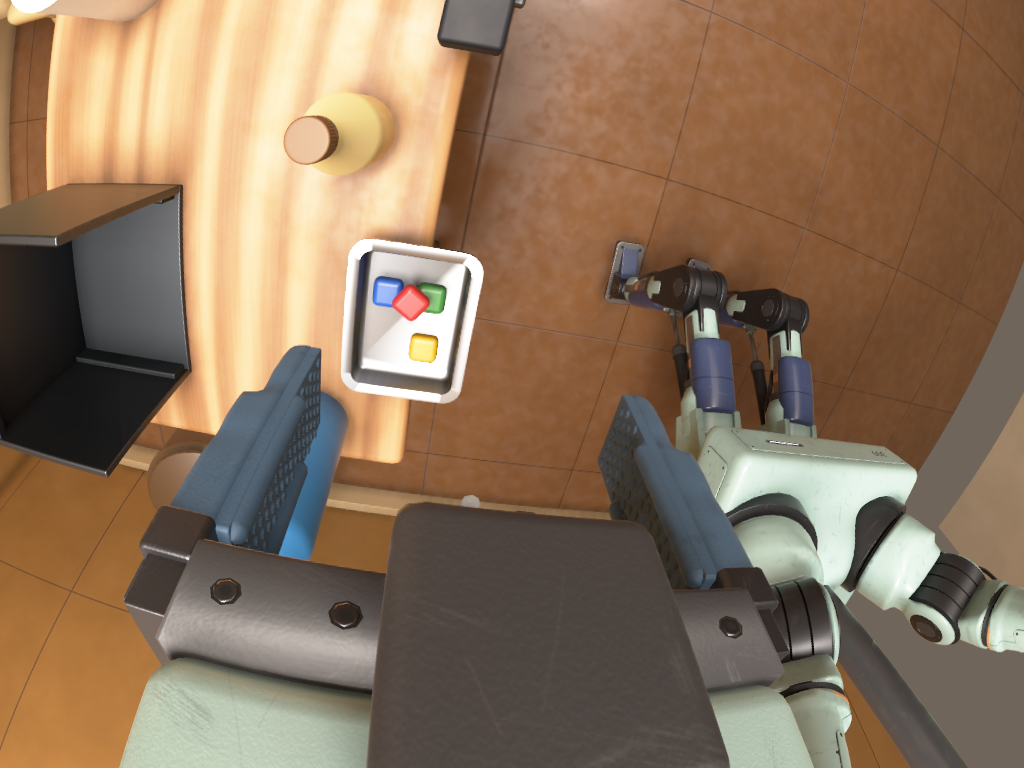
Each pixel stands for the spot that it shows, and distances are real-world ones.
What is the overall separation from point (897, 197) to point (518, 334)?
125.2 cm

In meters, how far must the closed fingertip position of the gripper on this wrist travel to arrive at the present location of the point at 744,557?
0.093

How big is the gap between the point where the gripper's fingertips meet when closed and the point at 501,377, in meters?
1.190

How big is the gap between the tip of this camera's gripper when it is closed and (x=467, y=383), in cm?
119.5

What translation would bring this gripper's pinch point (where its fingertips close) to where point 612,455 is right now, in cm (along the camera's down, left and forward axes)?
(1.5, -4.6, 0.1)

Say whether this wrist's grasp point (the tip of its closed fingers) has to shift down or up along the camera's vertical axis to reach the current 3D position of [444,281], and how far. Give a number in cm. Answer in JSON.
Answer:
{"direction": "up", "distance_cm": 9.0}

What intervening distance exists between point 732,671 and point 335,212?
385mm

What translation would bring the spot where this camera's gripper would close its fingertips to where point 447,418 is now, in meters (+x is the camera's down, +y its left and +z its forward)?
(0.090, 0.169, 1.243)

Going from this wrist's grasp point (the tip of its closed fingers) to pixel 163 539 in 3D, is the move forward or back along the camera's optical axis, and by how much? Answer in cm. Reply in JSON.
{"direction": "back", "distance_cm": 8.8}

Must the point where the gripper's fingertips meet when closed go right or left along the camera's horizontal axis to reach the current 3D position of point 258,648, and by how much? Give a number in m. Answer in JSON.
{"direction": "left", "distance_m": 0.019}

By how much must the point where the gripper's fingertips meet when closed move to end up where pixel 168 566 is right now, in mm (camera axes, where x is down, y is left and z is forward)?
(23, 45, -90)

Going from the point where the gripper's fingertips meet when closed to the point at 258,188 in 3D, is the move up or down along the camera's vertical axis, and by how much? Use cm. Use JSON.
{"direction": "up", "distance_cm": 16.2}

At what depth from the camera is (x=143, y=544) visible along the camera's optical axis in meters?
0.067

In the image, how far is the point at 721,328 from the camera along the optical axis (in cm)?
132.2

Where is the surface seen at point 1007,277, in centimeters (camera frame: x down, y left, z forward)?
(-43.7, -203.3, 129.1)

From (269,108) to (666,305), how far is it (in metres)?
0.730

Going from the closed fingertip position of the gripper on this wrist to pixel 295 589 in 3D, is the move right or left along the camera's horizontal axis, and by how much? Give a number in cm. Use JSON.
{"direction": "left", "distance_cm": 1.7}

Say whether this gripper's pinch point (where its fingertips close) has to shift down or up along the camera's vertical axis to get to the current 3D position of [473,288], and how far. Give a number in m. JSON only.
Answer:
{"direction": "up", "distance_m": 0.080}

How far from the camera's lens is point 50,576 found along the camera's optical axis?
2.871 feet

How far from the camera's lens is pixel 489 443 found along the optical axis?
1.457 m
